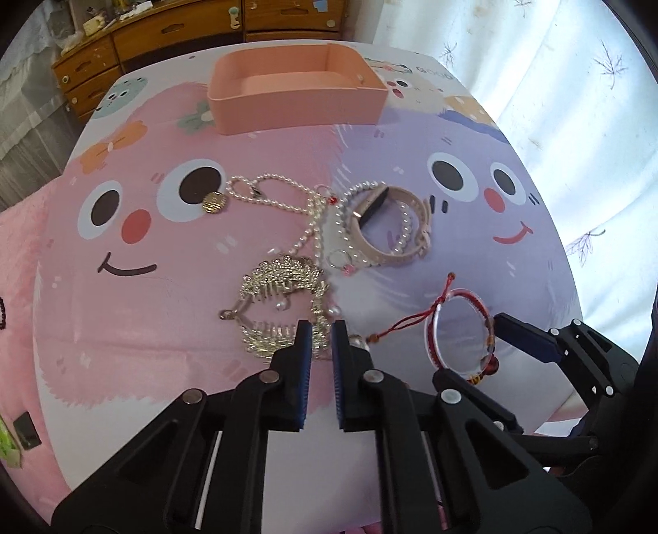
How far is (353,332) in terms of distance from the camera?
17.1 centimetres

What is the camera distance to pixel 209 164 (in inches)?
8.26

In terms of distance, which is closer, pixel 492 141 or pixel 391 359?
pixel 391 359

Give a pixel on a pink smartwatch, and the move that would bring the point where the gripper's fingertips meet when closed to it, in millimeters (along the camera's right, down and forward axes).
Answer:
[395, 222], offset (62, -65, 77)

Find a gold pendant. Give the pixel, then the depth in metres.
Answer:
(214, 202), 0.190 metres

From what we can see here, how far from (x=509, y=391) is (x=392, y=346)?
13.7 centimetres

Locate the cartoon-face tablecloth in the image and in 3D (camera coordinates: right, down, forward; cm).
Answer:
[123,247], at (-17.4, -0.9, 17.1)

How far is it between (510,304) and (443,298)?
0.124 meters

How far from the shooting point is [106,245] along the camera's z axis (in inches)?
6.65

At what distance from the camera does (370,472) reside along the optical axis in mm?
134

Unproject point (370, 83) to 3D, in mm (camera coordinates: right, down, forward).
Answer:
(54, -198, 234)

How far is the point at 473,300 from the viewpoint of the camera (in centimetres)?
14.6

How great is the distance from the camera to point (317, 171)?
0.716 ft

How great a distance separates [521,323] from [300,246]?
0.169 meters

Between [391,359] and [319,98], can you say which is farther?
[319,98]

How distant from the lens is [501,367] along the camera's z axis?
17.1 cm

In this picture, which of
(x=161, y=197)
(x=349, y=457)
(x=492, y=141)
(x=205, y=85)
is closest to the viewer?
(x=349, y=457)

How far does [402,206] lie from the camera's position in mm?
210

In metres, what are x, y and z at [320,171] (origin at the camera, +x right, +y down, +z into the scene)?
(-0.002, -0.078, 0.218)

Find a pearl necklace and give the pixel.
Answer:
(288, 201)

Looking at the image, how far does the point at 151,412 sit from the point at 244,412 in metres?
0.144

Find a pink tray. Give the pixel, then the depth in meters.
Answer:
(296,103), 0.208 meters

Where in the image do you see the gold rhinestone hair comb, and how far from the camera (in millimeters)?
[284,284], 177 millimeters
